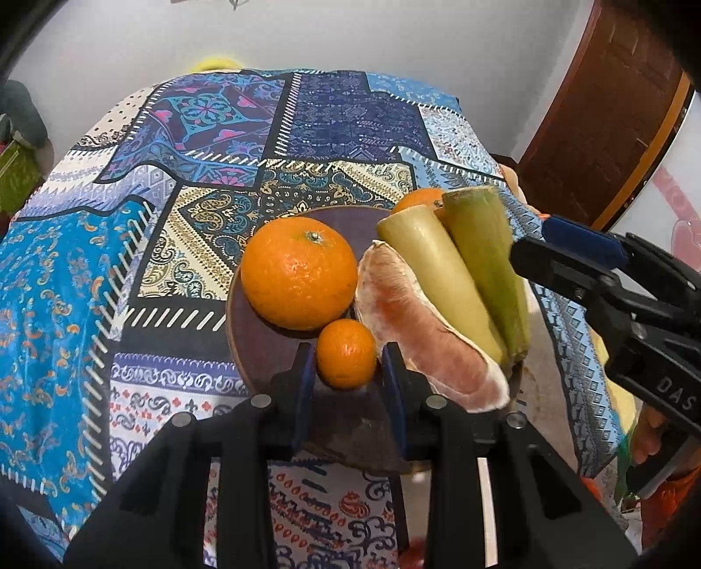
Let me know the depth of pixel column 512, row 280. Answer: ~0.131 meters
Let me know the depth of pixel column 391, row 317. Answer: ~0.138 meters
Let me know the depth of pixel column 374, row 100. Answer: ~0.341 meters
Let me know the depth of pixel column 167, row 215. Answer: ~0.180 meters
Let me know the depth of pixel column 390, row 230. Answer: ~0.141 meters
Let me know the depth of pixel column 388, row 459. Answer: ~0.104 meters
